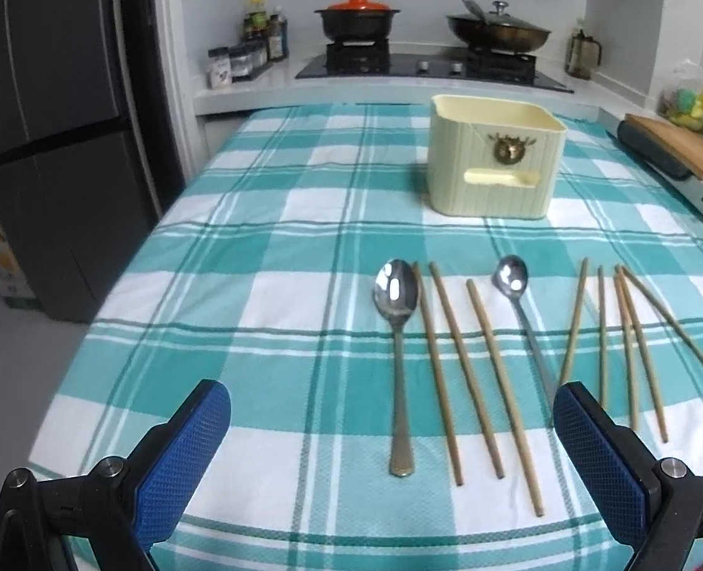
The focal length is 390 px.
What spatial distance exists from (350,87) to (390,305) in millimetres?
666

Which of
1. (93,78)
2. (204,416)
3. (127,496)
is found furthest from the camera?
(93,78)

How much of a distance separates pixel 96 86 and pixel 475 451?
3.598 feet

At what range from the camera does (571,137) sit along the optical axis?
0.701 meters

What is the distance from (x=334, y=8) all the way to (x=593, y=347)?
1053 mm

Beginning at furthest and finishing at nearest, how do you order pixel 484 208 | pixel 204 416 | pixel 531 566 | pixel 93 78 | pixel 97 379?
pixel 93 78, pixel 484 208, pixel 97 379, pixel 531 566, pixel 204 416

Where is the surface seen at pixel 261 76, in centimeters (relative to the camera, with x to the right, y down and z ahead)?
(-26.7, -58.3, 95.8)

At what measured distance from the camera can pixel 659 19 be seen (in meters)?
0.619

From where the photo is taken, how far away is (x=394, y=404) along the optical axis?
0.900 ft

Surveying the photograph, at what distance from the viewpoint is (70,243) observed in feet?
3.514

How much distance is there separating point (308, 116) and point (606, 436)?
2.749ft

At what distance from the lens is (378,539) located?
197 millimetres

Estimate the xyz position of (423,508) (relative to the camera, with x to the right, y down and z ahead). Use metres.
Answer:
(0.042, 0.141, 0.211)

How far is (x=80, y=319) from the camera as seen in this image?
4.393 ft

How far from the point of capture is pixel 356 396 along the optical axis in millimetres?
282

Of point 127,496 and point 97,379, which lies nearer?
point 127,496

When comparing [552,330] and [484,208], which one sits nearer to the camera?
[552,330]

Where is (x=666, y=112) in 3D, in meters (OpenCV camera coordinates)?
(0.896, -0.501, 0.752)

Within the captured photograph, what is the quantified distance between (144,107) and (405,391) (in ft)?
2.954

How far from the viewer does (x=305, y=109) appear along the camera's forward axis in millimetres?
821

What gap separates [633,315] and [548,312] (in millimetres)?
99

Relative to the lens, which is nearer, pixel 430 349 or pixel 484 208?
pixel 430 349

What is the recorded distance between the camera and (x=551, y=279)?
14.53 inches
